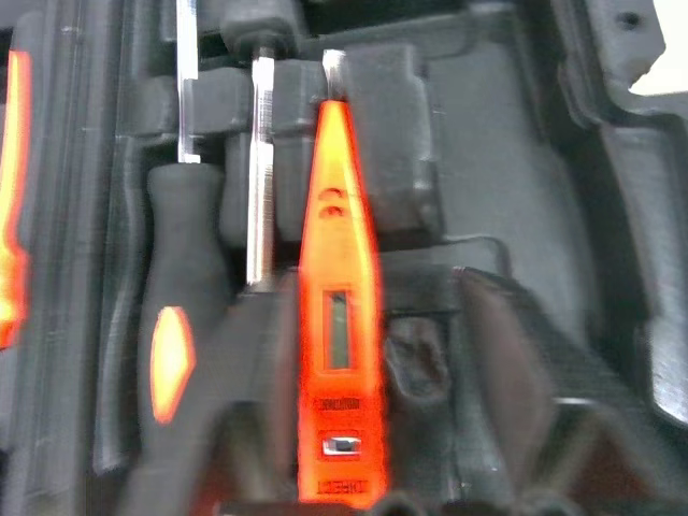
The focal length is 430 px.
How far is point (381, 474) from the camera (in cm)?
8.4
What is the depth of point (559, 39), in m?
0.103
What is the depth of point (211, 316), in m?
0.098
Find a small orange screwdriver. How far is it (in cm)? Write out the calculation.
Location: (339, 313)
Endpoints: (301, 304), (381, 304)
Size in pixels = 381 - 301 = 80 px
Real size: about 1.7 cm
Distance = focal length * real size / size in pixels = 430 * 1.7 / 80 = 9.1 cm
